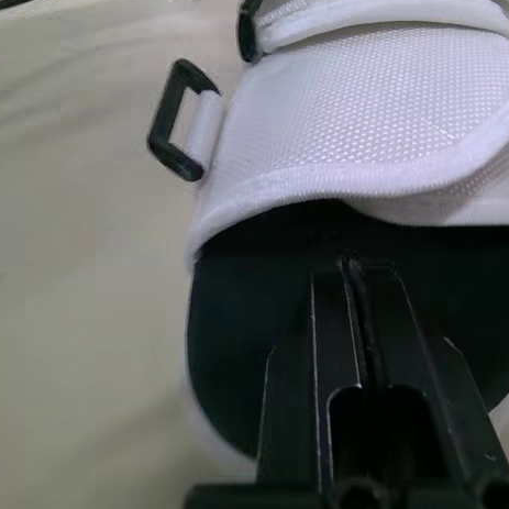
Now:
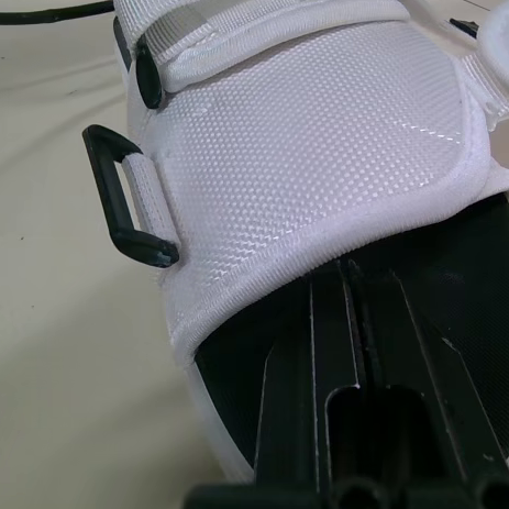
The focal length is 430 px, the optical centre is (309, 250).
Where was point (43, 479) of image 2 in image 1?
out of view
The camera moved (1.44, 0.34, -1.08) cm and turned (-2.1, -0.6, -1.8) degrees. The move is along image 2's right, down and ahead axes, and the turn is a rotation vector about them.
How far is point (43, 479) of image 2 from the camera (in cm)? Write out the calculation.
In image 1: out of view, so can't triangulate
Depth ≈ 9.4 cm
